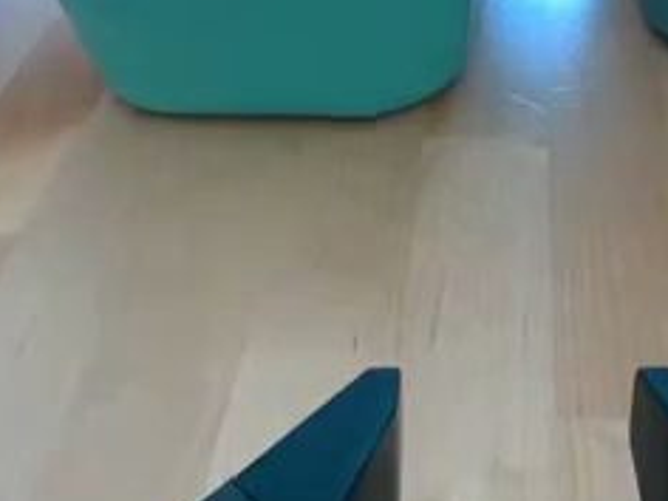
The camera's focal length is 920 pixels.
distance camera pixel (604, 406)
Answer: approximately 0.255 m
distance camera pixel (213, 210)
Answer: approximately 0.341 m
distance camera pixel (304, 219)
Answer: approximately 0.331 m
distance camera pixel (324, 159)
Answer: approximately 0.354 m
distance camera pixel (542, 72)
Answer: approximately 0.381 m
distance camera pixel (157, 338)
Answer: approximately 0.298 m
